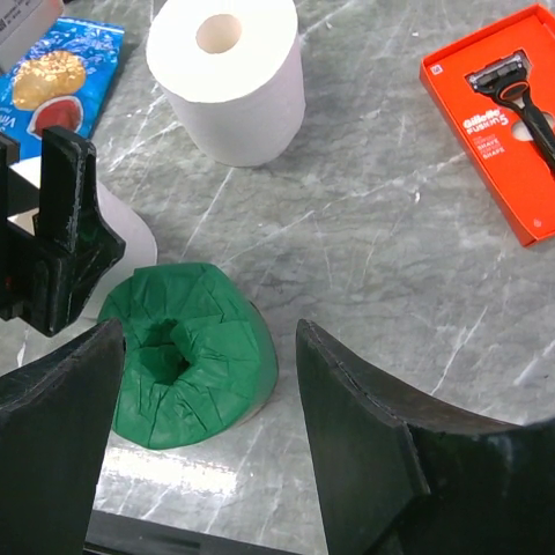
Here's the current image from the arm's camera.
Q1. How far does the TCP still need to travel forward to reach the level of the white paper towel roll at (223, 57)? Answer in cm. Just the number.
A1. 24.0

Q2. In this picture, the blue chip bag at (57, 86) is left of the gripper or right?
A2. left

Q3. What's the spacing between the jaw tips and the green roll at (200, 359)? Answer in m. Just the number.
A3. 0.116

